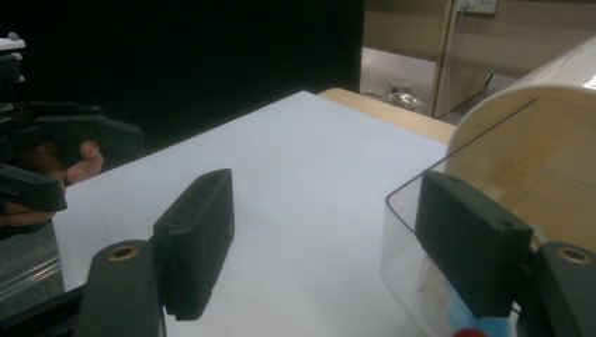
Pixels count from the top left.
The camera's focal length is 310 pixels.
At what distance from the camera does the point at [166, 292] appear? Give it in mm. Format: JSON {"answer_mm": 69}
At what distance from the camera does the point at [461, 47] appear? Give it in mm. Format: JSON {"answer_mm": 1625}
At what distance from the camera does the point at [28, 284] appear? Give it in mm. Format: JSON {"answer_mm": 1175}
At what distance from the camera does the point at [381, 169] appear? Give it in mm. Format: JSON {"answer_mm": 430}
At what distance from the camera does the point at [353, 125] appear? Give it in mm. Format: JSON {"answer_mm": 536}
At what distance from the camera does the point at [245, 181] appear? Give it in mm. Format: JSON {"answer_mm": 440}
